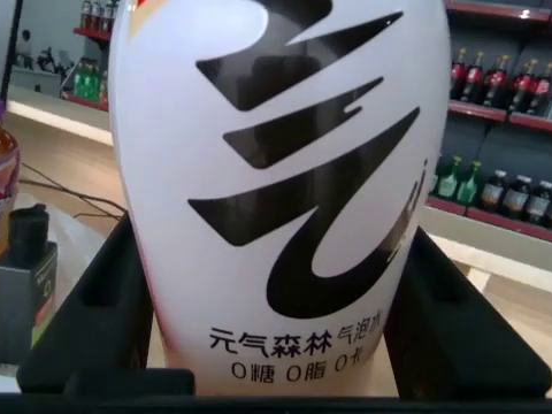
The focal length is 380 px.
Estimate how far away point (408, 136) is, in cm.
6.0
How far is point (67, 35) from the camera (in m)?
3.079
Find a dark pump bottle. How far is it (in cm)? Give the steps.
Location: (474, 85)
Edge pixels: (469, 101), (482, 52)
Size in the image = sqrt((482 - 469)**2 + (101 - 52)**2) = 51 px
Real size ~ 21.5 cm
Depth = focal length * real size / size in the image = 380 * 21.5 / 51 = 160.2 cm
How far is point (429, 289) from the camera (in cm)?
8.9
